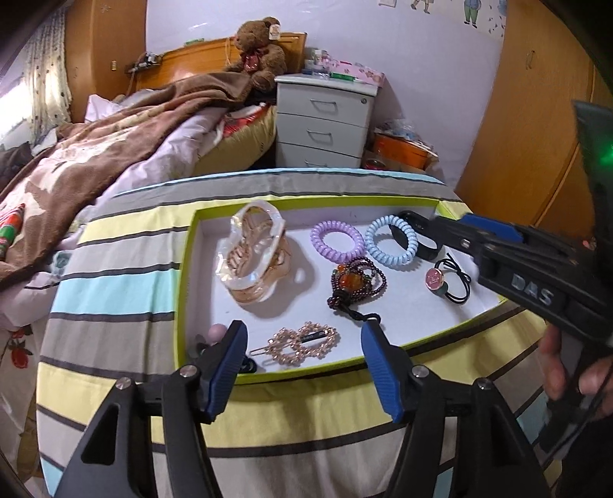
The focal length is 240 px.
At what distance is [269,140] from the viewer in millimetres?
896

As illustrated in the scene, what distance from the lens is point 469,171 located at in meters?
0.996

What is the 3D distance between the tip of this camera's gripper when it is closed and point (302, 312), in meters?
0.044

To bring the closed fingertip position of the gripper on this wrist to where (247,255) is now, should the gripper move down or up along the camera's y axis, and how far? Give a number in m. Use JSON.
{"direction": "up", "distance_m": 0.041}

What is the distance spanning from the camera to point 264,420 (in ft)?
0.404

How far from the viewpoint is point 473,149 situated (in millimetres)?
941

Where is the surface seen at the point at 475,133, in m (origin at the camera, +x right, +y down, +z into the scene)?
(0.974, -0.738, 0.911)

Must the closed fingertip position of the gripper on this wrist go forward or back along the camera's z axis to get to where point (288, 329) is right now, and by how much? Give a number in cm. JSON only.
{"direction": "forward", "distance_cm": 3.3}

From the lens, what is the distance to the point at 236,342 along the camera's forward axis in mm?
98

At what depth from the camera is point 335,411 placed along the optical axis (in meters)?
0.130

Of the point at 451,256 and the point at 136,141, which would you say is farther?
the point at 136,141

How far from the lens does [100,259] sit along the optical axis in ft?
0.614

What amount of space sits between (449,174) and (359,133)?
76.3 cm

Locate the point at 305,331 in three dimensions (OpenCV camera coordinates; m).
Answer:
(0.002, 0.048, 0.162)

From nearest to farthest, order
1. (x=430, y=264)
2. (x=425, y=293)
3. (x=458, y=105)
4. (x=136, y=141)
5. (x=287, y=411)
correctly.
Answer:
(x=287, y=411), (x=425, y=293), (x=430, y=264), (x=136, y=141), (x=458, y=105)

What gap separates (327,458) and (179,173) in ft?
1.983

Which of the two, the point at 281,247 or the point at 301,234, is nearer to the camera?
the point at 281,247

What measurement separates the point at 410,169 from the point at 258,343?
1158 mm

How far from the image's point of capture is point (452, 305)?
18.8 centimetres

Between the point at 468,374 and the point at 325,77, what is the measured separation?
3.598 ft

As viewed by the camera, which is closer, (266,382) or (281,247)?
(266,382)

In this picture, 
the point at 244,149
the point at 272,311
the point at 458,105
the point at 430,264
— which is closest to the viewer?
the point at 272,311

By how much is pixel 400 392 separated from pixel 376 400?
0.286ft

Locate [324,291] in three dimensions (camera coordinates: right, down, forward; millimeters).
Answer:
(17, 22, 188)

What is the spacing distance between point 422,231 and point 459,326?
13.1 cm

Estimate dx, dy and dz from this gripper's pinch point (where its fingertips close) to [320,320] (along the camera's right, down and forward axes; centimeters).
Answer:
(1.3, 0.7, 4.1)

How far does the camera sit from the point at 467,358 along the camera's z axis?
155mm
